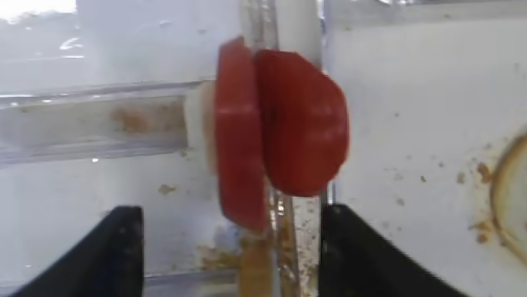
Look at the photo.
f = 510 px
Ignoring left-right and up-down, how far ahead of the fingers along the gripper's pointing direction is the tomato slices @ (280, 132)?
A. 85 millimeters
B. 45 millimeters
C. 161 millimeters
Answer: A
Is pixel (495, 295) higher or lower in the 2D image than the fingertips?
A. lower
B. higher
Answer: A
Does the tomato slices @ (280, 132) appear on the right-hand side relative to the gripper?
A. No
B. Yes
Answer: B
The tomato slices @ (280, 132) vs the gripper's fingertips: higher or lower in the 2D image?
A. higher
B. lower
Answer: A
